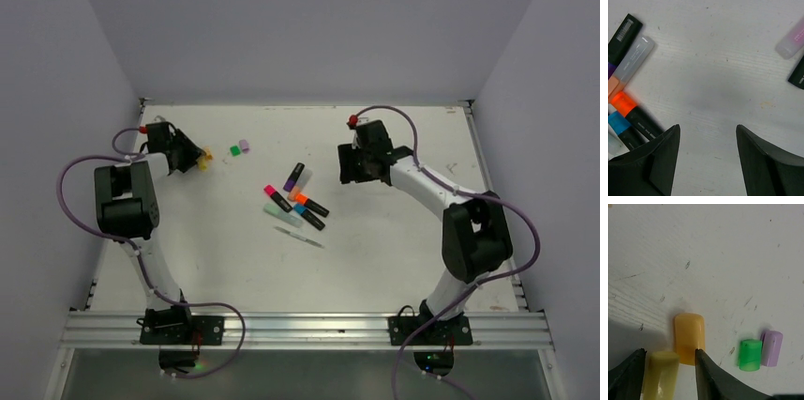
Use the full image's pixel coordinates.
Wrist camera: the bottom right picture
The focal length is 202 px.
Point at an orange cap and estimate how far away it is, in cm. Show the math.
Position in the image: (689, 334)
Opposite edges: (689, 313), (689, 365)
Span in the image = 365 − 313 = 52 px
Actual span ≈ 4.0 cm
Distance from the camera = focal length × actual span ÷ span in the image = 202 × 4.0 ÷ 52 = 15.5 cm
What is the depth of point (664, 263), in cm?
14.9
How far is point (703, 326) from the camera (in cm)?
15.6
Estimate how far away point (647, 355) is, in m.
0.154
